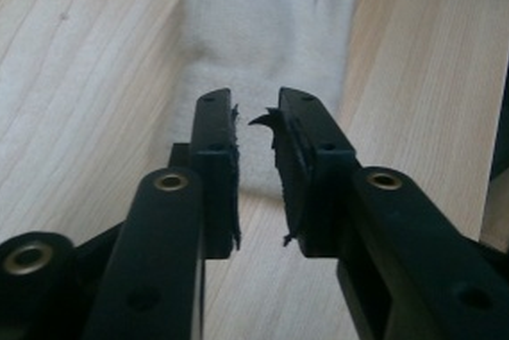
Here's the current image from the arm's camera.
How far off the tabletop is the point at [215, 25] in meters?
0.018
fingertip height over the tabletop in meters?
0.068
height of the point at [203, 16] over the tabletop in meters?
0.019
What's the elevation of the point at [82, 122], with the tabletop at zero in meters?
0.000
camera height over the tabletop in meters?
0.168
